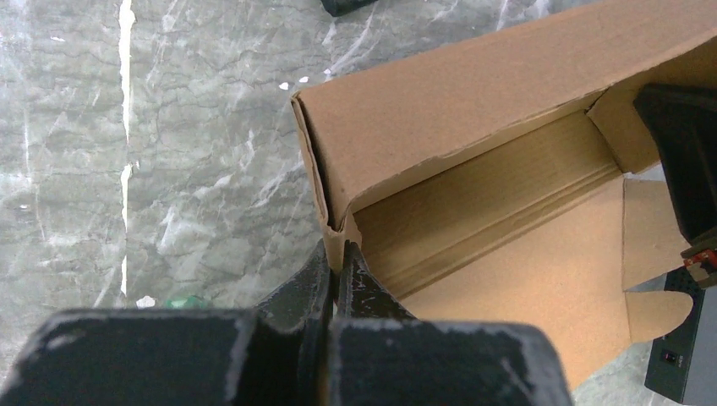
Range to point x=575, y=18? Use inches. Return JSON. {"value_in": 5.2}
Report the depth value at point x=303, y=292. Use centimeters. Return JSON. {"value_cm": 9.1}
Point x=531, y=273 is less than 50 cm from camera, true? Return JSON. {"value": true}
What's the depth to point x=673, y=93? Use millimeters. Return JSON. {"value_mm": 162}
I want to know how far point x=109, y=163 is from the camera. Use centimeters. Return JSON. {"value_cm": 15.9}
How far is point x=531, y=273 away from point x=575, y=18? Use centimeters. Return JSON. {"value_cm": 14.2}
